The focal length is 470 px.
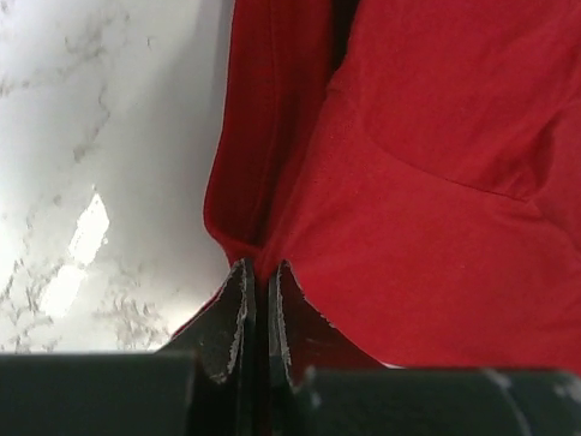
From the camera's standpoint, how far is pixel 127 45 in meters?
0.16

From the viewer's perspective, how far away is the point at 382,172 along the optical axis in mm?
233

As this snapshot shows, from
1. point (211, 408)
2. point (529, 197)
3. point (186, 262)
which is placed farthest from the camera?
point (529, 197)

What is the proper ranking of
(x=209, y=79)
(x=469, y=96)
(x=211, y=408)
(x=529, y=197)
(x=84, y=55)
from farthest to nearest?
(x=529, y=197) → (x=469, y=96) → (x=209, y=79) → (x=84, y=55) → (x=211, y=408)

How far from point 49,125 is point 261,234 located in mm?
89

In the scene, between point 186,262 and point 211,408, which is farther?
point 186,262

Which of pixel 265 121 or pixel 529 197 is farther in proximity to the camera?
pixel 529 197

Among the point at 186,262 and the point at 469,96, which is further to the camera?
the point at 469,96

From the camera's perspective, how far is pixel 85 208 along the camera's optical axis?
0.17m

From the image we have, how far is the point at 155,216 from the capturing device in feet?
0.62

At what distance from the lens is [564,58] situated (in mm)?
266

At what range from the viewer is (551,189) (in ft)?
0.97

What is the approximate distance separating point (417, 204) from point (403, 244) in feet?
0.08

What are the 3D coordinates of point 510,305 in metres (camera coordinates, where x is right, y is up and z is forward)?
(0.150, -0.060, 0.328)

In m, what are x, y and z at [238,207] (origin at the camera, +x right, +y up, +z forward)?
(-0.022, 0.004, 0.193)

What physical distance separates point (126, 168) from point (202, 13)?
0.06 m

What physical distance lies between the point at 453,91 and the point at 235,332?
0.642 feet

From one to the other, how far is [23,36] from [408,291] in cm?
22.9

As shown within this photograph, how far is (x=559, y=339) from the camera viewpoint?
36.6cm

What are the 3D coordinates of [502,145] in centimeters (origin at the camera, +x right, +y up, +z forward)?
(11.9, 4.1, 26.9)

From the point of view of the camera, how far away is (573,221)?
0.32m

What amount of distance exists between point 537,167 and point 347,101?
0.492 feet

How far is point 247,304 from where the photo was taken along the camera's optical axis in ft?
0.34
